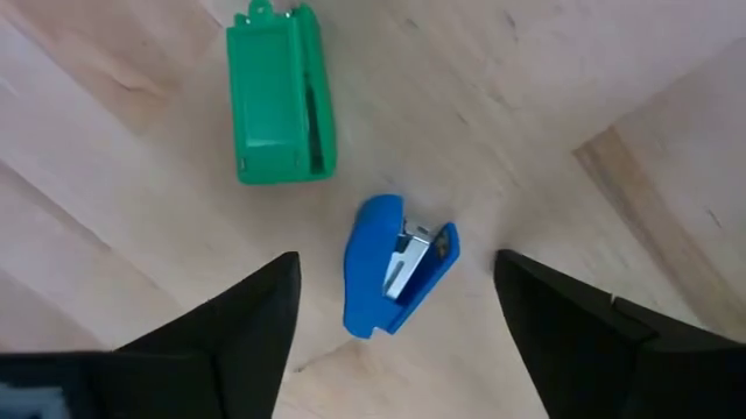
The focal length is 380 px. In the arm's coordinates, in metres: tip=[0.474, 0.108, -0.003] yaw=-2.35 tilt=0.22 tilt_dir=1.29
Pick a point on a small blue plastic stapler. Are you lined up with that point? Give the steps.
Small blue plastic stapler: at (396, 267)
Spot straight below the gripper: (408, 272)
Gap right in the image ≈ -0.003 m
Gap up in the image ≈ 0.007 m
Image right, in the arm's axes = (cos(yaw), sin(yaw)) = (cos(-2.35), sin(-2.35)) = (-0.703, -0.711)
Image up, in the arm's axes = (-sin(yaw), cos(yaw)) = (0.711, -0.703)
Move = gap right * image right + gap up * image up = -0.003 * (-0.703, -0.711) + 0.007 * (0.711, -0.703) = (0.007, -0.003) m
Goal = tip + move = (0.474, 0.108) + (0.007, -0.003) = (0.481, 0.105) m
Length of the move = sqrt(0.007^2 + (-0.003)^2) = 0.008 m
Lined up (within 0.02 m)? 0.008 < 0.02, so yes
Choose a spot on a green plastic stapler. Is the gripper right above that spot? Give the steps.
Green plastic stapler: at (281, 96)
Spot straight below the gripper: (408, 272)
Gap right in the image ≈ -0.026 m
Gap up in the image ≈ 0.052 m
Image right, in the arm's axes = (cos(yaw), sin(yaw)) = (cos(-2.35), sin(-2.35)) = (-0.703, -0.711)
Image up, in the arm's axes = (-sin(yaw), cos(yaw)) = (0.711, -0.703)
Move = gap right * image right + gap up * image up = -0.026 * (-0.703, -0.711) + 0.052 * (0.711, -0.703) = (0.055, -0.018) m
Goal = tip + move = (0.474, 0.108) + (0.055, -0.018) = (0.529, 0.090) m
Length of the move = sqrt(0.055^2 + (-0.018)^2) = 0.058 m
Lined up (within 0.02 m)? 0.058 >= 0.02, so no
